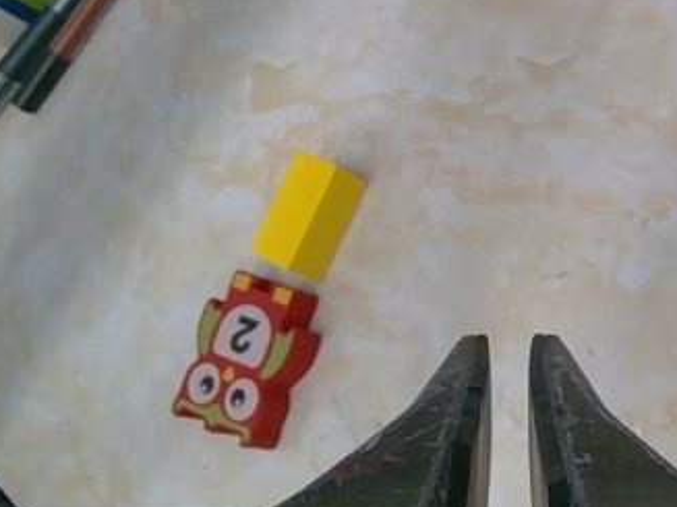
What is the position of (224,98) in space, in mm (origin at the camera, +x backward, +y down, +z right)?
(-483, -80, -56)

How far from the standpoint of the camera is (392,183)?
40.7cm

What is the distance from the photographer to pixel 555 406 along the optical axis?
10.8cm

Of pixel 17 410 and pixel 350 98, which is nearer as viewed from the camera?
pixel 350 98

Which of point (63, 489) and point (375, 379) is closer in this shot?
point (375, 379)

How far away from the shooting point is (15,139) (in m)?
0.57

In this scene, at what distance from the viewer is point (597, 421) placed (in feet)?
0.33

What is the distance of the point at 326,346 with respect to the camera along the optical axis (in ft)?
1.32

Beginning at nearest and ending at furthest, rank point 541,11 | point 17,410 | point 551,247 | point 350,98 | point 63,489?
point 551,247 → point 541,11 → point 350,98 → point 63,489 → point 17,410

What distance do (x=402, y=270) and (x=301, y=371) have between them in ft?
0.21

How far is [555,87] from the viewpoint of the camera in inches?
14.59

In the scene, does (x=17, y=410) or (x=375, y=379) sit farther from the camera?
(x=17, y=410)

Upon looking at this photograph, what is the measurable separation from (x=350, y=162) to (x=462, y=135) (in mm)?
58

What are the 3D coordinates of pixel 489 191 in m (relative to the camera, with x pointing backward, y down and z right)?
(-0.377, -0.026, 0.064)

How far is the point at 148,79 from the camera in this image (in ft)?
1.71

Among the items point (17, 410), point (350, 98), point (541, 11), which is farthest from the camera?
point (17, 410)

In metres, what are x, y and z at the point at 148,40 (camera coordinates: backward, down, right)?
(-0.530, -0.119, -0.103)

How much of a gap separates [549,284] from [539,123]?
0.07 metres

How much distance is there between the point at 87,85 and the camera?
0.55 meters

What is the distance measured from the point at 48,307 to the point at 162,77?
0.14m

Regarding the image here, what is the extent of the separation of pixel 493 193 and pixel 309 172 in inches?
3.26

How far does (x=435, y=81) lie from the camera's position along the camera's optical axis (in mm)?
408

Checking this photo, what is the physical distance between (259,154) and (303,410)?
5.17 inches
